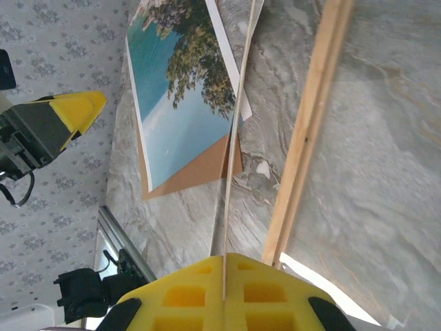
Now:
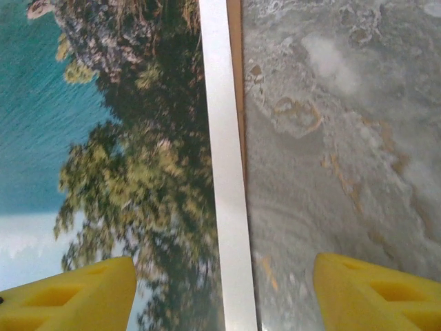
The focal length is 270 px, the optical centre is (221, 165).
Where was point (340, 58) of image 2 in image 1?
[247, 26]
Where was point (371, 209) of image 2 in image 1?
[257, 68]
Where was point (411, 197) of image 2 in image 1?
[265, 60]
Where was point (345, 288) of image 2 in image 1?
on the gripper
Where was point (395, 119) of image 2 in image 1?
[260, 39]
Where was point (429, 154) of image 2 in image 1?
[267, 45]
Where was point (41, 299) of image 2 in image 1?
on the gripper
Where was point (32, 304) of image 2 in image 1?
on the gripper
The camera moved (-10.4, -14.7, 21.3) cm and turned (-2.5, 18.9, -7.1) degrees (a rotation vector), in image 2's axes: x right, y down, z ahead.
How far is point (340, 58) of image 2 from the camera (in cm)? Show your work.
In image 1: (247, 26)
Lens distortion: small
Corrected for the turn = (247, 26) rotated by (2.5, -18.9, 7.1) degrees = (175, 8)
Shift in x = 175 − 340 = -165 px
Pixels from centre = 175 − 221 = -46 px
Depth = (focal length × move right − pixels from centre × move ahead) ÷ shift = (270 × (-10.4) − (-46) × 21.3) ÷ (-165) = (-2808 − (-979.8)) ÷ (-165) = -1828.2 ÷ (-165) = 11.1 cm
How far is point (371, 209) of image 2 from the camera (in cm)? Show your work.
In image 1: (257, 68)
Lens distortion: small
Corrected for the turn = (257, 68) rotated by (2.5, -18.9, 7.1) degrees = (180, 54)
Shift in x = 180 − 371 = -191 px
Pixels from centre = 180 − 221 = -41 px
Depth = (focal length × move right − pixels from centre × move ahead) ÷ shift = (270 × (-10.4) − (-41) × 21.3) ÷ (-191) = (-2808 − (-873.3)) ÷ (-191) = -1934.7 ÷ (-191) = 10.1 cm
